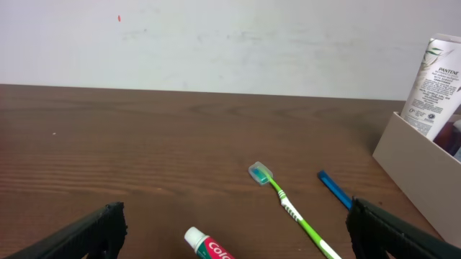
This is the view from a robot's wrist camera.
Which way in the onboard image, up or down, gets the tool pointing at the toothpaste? down
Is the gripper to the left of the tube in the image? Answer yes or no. yes
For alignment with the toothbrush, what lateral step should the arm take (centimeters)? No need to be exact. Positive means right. +8
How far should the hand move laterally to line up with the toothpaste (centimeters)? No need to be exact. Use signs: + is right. -2
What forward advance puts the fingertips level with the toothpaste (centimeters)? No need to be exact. 9
